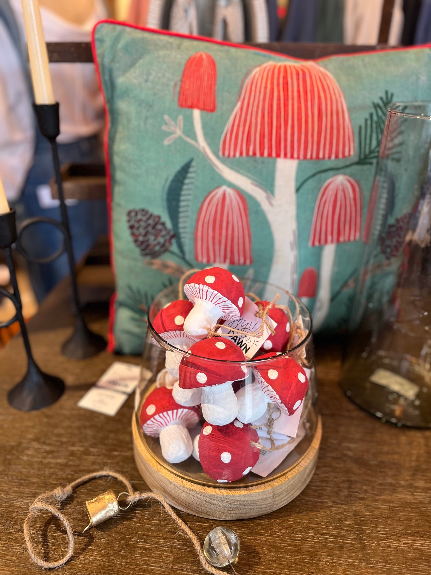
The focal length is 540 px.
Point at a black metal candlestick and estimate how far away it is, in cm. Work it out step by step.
Location: (80, 331)
Endpoints: (41, 104), (82, 357)
Apparent size = √((82 - 41)² + (357 - 104)²) = 256 px
Real size ≈ 32.2 cm
Depth = focal length · real size / apparent size = 540 · 32.2 / 256 = 67.9 cm
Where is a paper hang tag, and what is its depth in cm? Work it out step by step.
Location: (249, 328)
Endpoints: (246, 358), (254, 303)
Apparent size = √((254 - 246)² + (358 - 303)²) = 56 px
Real size ≈ 5.2 cm
Depth = focal length · real size / apparent size = 540 · 5.2 / 56 = 50.1 cm
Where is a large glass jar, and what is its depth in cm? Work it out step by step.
Location: (256, 401)
Endpoints: (140, 445), (313, 364)
Apparent size = √((313 - 140)² + (445 - 364)²) = 191 px
Real size ≈ 17.4 cm
Depth = focal length · real size / apparent size = 540 · 17.4 / 191 = 49.2 cm
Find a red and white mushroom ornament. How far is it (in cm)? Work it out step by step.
Location: (214, 377)
Endpoints: (209, 338), (220, 424)
Apparent size = √((220 - 209)² + (424 - 338)²) = 87 px
Real size ≈ 7.3 cm
Depth = focal length · real size / apparent size = 540 · 7.3 / 87 = 45.3 cm
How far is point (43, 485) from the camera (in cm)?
53.2
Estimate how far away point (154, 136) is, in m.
0.599
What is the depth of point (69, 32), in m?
0.925
